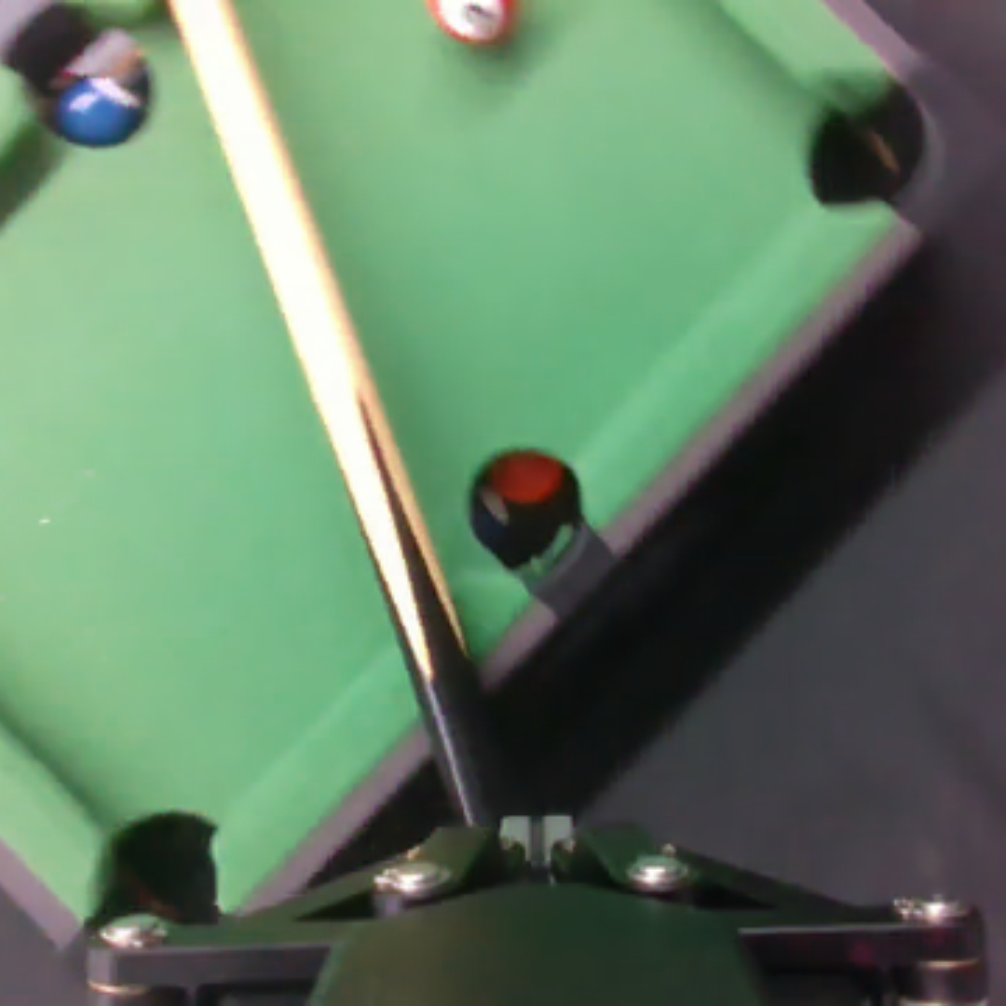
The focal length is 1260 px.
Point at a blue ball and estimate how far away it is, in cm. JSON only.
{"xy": [101, 110], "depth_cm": 36.7}
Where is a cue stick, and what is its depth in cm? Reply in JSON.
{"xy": [308, 292], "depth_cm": 34.2}
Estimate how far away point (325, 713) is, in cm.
35.1
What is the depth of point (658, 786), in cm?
42.0
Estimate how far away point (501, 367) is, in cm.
36.9
